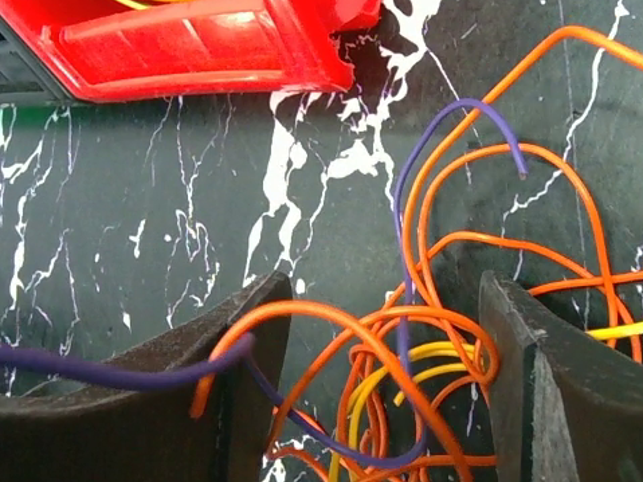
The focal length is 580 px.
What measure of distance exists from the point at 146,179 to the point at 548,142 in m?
0.169

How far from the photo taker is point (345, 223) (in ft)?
0.603

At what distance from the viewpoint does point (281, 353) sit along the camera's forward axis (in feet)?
0.470

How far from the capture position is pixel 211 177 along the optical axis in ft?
0.740

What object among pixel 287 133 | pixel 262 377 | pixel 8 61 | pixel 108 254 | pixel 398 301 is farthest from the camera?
pixel 108 254

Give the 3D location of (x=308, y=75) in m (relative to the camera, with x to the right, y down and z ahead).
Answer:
(-0.003, -0.043, 0.151)

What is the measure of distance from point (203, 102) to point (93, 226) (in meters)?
0.086

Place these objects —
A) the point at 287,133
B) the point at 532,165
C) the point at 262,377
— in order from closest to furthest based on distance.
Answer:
the point at 262,377 < the point at 532,165 < the point at 287,133

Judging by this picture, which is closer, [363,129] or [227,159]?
[363,129]

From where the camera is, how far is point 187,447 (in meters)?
0.085

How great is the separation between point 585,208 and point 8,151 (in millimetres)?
304

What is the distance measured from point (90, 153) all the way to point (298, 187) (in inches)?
5.08

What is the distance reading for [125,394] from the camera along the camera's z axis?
77mm

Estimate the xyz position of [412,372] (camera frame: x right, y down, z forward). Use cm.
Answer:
(2.6, 3.7, 16.4)

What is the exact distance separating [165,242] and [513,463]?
0.174m

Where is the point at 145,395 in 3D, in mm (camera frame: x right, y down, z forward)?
(-21, 19, 76)

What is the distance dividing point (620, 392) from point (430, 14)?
0.129m

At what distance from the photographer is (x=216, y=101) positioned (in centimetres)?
22.5

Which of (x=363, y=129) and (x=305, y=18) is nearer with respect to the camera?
(x=305, y=18)

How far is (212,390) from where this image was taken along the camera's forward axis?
0.095 m

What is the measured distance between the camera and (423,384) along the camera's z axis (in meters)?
0.162

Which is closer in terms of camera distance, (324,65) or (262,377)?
(262,377)

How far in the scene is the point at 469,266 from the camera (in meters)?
0.155
